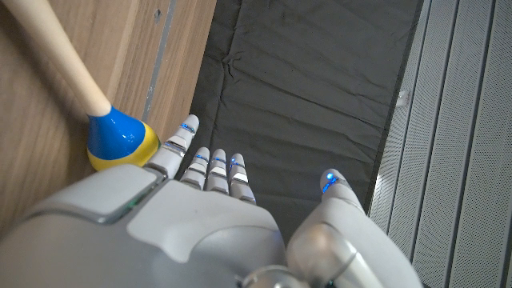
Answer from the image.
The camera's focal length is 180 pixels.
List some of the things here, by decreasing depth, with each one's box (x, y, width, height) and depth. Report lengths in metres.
black fabric sheet: [184, 0, 237, 242]; 0.708 m
blue yellow wooden mallet: [2, 0, 157, 170]; 0.141 m

